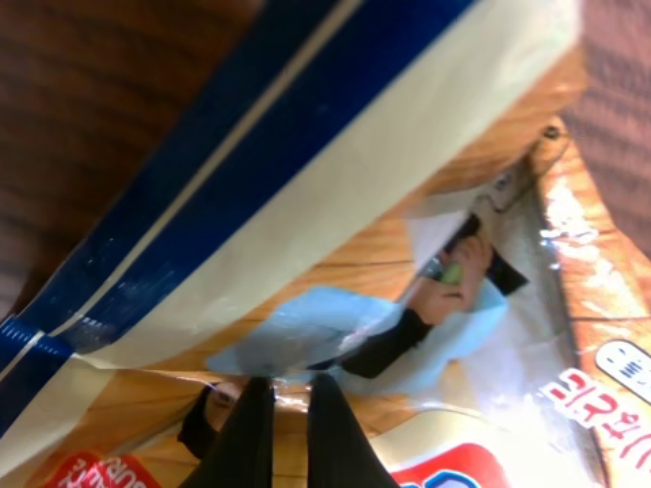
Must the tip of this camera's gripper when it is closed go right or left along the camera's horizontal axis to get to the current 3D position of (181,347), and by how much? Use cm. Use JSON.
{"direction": "left", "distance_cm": 2.1}

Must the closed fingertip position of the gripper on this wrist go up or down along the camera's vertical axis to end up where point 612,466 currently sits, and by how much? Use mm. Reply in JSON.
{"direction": "down", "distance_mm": 23}

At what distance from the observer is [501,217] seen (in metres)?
0.101

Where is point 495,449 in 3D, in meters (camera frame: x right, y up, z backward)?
(0.043, -0.052, -0.114)

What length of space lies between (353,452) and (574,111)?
84 mm

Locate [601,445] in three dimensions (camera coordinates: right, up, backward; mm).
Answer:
(68, -50, -115)

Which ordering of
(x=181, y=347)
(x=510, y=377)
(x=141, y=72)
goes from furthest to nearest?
(x=510, y=377) → (x=181, y=347) → (x=141, y=72)

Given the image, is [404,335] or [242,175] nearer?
[242,175]

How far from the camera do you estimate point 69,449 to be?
0.305ft

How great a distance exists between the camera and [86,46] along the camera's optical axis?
67 millimetres

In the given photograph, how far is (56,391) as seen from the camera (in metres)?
0.087

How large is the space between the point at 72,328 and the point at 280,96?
6.0 centimetres

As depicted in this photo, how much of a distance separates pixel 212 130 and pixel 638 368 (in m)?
0.109

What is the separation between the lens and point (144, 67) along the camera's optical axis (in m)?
0.071

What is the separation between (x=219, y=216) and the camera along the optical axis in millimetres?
82

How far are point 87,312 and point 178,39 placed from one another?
0.175 feet

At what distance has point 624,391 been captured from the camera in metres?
0.110

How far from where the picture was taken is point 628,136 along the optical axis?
10.6 cm

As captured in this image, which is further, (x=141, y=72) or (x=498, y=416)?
(x=498, y=416)

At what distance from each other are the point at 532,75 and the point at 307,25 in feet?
0.155

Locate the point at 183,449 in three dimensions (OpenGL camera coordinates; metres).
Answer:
(-0.032, -0.047, -0.097)

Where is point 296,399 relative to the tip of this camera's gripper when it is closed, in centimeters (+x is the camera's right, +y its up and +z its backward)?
(0.3, -0.2, -0.7)

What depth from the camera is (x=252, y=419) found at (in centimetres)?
7.2

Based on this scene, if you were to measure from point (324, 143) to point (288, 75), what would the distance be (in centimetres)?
1.4

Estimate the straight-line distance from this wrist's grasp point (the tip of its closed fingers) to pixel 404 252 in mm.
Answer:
42

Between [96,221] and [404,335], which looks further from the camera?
[404,335]

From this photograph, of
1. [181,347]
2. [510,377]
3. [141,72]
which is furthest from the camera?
[510,377]
